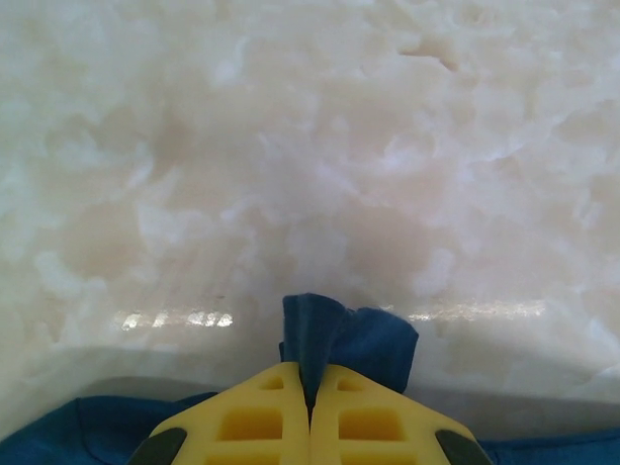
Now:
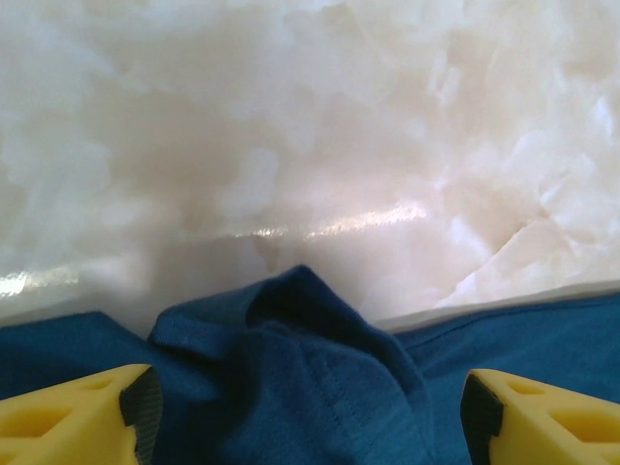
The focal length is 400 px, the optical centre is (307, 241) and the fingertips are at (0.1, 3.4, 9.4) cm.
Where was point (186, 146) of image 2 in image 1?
[394, 242]
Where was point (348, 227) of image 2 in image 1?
[501, 313]
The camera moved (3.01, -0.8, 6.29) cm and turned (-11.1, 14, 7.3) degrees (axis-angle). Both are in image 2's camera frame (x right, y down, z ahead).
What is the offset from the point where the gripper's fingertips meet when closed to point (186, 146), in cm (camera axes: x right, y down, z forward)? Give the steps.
Same point in image 1: (394, 242)
Lens distortion: small
With the camera's turn undone = (394, 242) rotated by (11.1, -14, -7.3) degrees = (290, 159)
Parallax in x = 290 - 186 = 104 px
Pixels from centre = 290 - 307 = -17 px
Depth = (focal length × move right - pixels from centre × move ahead) / parallax = (400 × 3.01 - (-17) × 6.29) / 104 = (1204 - (-106.93)) / 104 = 1310.93 / 104 = 12.6 cm
Right of the camera = (x - centre x) × depth / focal length = (186 - 307) × 12.6 / 400 = -3.8 cm
Down from the camera = (y - centre y) × depth / focal length = (146 - 241) × 12.6 / 400 = -3.0 cm
Offset = (right, down, depth) - fingertips = (-3.8, -3.0, 12.6) - (0.1, 3.4, 9.4) = (-3.9, -6.4, 3.2) cm
Between the fingers? no
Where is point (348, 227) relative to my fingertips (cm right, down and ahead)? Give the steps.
Same point in image 1: (501, 313)
Lens distortion: small
With the camera's turn undone = (501, 313) rotated by (11.1, -14, -7.3) degrees = (392, 215)
Parallax in x = 392 - 348 = 44 px
Pixels from centre = 392 - 307 = 85 px
Depth = (focal length × move right - pixels from centre × move ahead) / parallax = (400 × 3.01 - 85 × 6.29) / 44 = (1204 - 534.65) / 44 = 669.35 / 44 = 15.2 cm
Right of the camera = (x - centre x) × depth / focal length = (348 - 307) × 15.2 / 400 = 1.6 cm
Down from the camera = (y - centre y) × depth / focal length = (227 - 241) × 15.2 / 400 = -0.5 cm
Offset = (right, down, depth) - fingertips = (1.6, -0.5, 15.2) - (0.1, 3.4, 9.4) = (1.5, -3.9, 5.8) cm
Between the fingers? no
